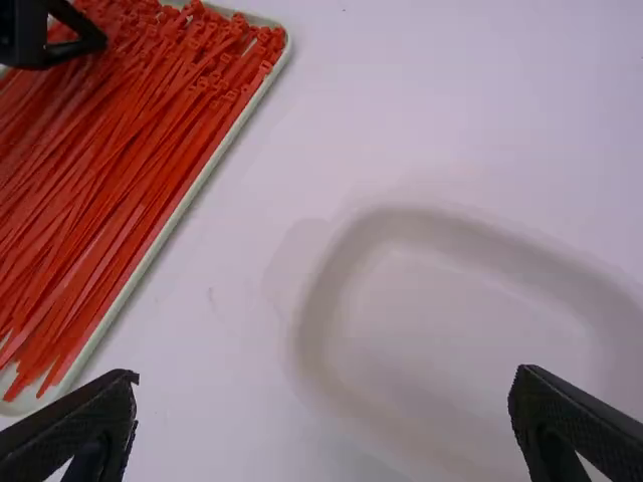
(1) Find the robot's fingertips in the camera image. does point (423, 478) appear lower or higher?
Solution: In the camera image, point (423, 478) appears lower than the robot's fingertips.
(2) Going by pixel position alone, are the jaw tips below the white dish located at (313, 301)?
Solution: Yes.
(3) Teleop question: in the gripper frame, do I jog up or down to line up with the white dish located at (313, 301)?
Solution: To aim directly at the white dish located at (313, 301), the end effector must shift, in its own frame, down.
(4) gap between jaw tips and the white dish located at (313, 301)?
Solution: The white dish located at (313, 301) is 14.4 cm away.
